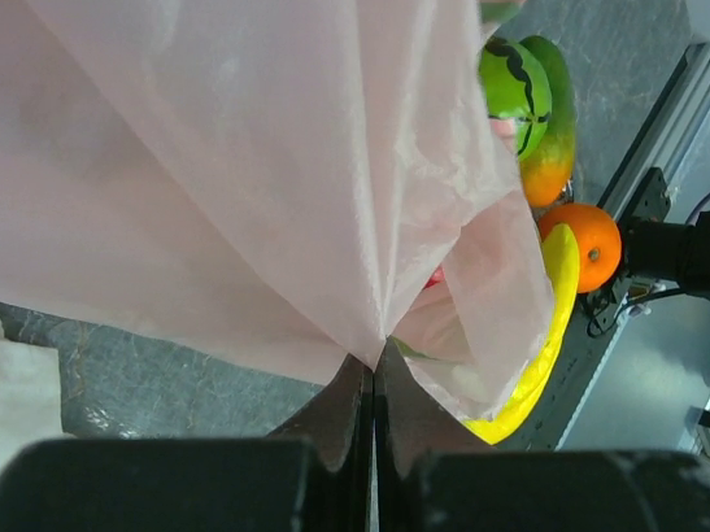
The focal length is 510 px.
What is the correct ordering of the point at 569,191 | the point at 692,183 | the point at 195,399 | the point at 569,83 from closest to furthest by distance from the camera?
the point at 195,399 → the point at 569,83 → the point at 569,191 → the point at 692,183

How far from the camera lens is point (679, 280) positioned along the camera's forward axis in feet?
1.628

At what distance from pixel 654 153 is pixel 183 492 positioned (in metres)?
0.670

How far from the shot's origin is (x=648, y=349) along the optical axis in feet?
2.133

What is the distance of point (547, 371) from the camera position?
36.1 cm

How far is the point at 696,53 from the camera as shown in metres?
0.630

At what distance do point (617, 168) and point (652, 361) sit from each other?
0.959 ft

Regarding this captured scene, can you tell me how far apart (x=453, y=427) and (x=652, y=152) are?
61.3 cm

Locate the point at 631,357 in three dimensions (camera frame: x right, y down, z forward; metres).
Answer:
(0.351, 0.116, 0.622)

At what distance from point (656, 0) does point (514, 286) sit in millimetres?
547

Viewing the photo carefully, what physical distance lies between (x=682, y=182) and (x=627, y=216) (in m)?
0.154

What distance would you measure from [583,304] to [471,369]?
0.420m

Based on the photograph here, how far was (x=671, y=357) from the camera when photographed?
705 millimetres

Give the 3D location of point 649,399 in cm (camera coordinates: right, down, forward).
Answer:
(40.9, 18.5, 67.7)

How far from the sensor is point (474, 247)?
15.9cm

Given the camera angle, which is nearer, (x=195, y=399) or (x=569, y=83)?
(x=195, y=399)

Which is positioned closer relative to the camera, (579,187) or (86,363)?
(86,363)

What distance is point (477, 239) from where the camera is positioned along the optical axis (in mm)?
159

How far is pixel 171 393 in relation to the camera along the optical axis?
0.917 ft

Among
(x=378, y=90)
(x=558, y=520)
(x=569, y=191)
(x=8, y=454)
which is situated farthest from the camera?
(x=569, y=191)

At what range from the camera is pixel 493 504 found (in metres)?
0.030

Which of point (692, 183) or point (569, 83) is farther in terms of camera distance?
point (692, 183)

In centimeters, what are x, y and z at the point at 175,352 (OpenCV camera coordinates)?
(-9.6, 4.7, 27.7)
